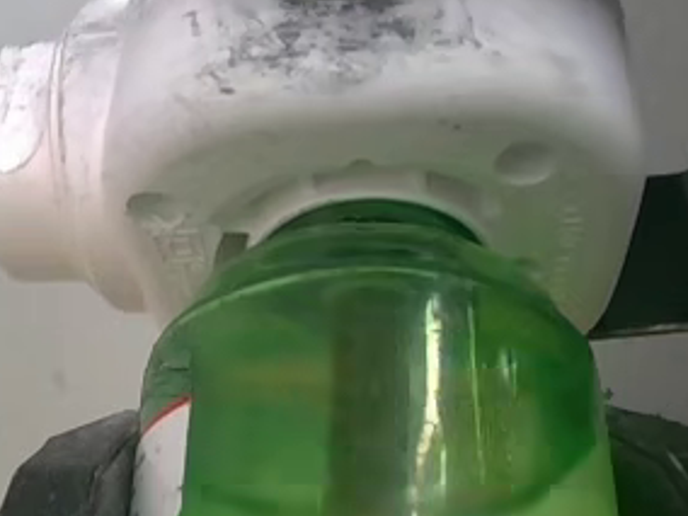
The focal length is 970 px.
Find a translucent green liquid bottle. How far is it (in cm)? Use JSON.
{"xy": [379, 512], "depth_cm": 6.4}
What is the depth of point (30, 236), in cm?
10.1
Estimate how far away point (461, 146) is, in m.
0.08
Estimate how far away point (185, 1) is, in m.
0.09
